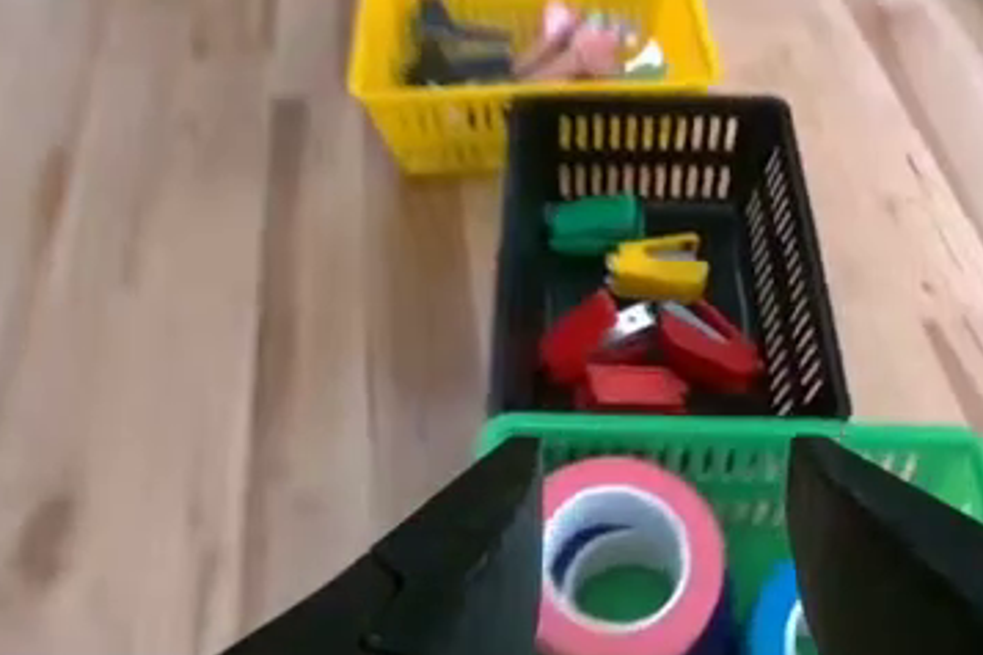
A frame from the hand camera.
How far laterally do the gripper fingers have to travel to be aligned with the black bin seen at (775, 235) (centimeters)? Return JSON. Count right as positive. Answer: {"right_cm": 6.0}
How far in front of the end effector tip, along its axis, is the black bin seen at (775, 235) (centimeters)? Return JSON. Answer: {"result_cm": 23.9}
